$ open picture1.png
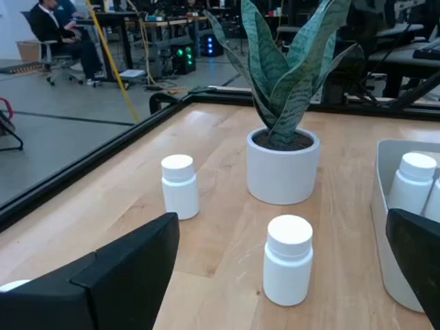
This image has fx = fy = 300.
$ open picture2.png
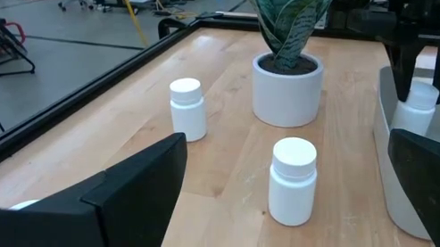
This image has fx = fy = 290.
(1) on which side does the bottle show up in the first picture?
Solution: right
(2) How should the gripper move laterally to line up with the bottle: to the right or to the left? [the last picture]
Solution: right
